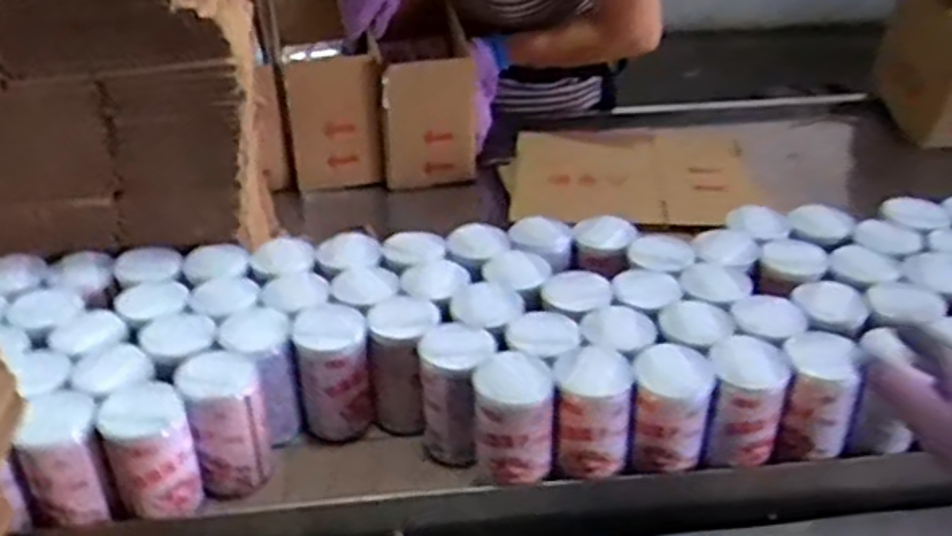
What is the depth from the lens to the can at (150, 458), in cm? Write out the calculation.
Edges: (132, 385), (165, 518)
True span across the line of sight ≈ 11.3 cm
Span in pixels = √((165 − 132)² + (518 − 385)²) = 137 px
Focal length ≈ 940 px
Distance = focal length × true span ÷ span in pixels = 940 × 11.3 ÷ 137 = 77.5 cm
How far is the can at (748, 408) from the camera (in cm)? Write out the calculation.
Edges: (749, 335), (745, 466)
True span across the line of sight ≈ 11.0 cm
Span in pixels = √((749 − 745)² + (466 − 335)²) = 131 px
Distance = focal length × true span ÷ span in pixels = 940 × 11.0 ÷ 131 = 78.9 cm
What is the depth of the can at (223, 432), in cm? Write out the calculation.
Edges: (205, 352), (248, 495)
True span across the line of sight ≈ 13.0 cm
Span in pixels = √((248 − 205)² + (495 − 352)²) = 149 px
Distance = focal length × true span ÷ span in pixels = 940 × 13.0 ÷ 149 = 82.0 cm
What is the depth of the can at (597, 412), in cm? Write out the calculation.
Edges: (592, 345), (597, 477)
True span across the line of sight ≈ 11.2 cm
Span in pixels = √((597 − 592)² + (477 − 345)²) = 132 px
Distance = focal length × true span ÷ span in pixels = 940 × 11.2 ÷ 132 = 79.8 cm
